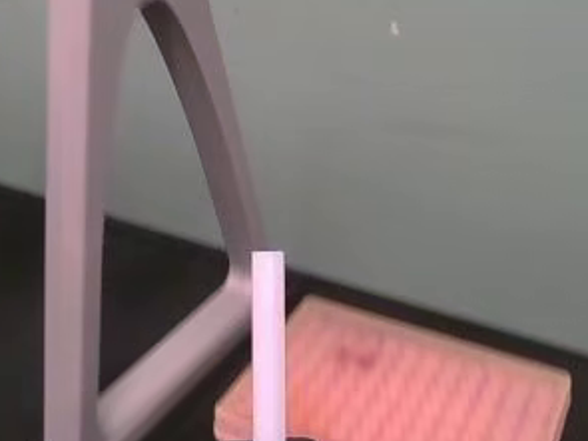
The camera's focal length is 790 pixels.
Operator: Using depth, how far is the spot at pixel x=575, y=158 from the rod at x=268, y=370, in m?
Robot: approx. 0.55m
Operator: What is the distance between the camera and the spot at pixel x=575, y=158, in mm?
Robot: approx. 648mm
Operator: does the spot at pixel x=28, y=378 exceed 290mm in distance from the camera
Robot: yep
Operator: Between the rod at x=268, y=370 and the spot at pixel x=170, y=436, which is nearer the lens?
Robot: the rod at x=268, y=370
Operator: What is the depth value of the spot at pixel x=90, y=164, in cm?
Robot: approx. 29cm
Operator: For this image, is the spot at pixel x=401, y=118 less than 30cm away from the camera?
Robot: nope
